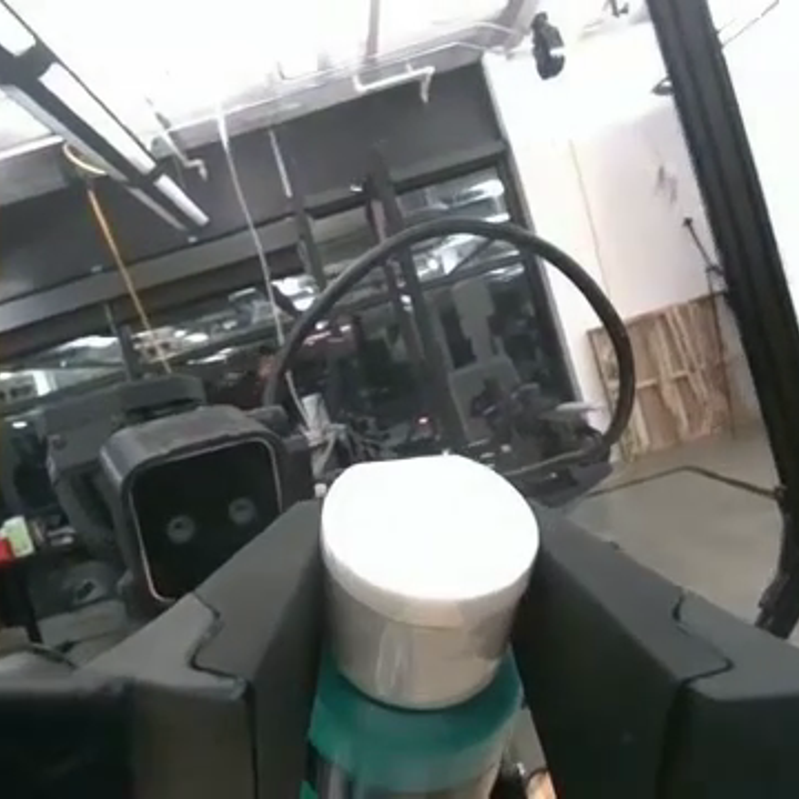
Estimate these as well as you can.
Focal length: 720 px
Q1. Give me a length estimate for the cap. (Unit: millimeters) No need to be exact.
A1. around 32 millimetres

Q2. From this photo, how wide is the cap in millimeters? No need to be exact.
A2. 23 millimetres wide.

Q3. Estimate how far from the lens the cap is. (Unit: millimeters) No need to be exact.
A3. Around 85 millimetres.

